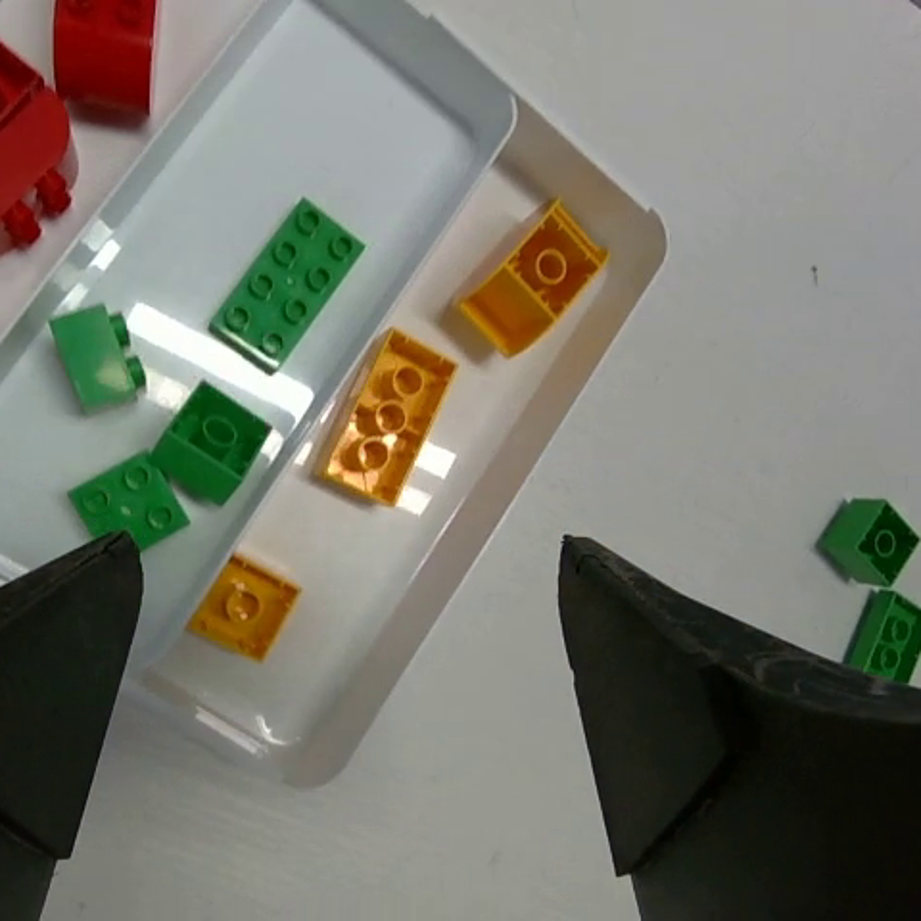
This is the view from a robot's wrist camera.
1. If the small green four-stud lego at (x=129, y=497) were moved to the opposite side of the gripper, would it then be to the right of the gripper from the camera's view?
yes
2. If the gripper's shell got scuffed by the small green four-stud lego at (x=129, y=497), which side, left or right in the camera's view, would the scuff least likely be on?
right
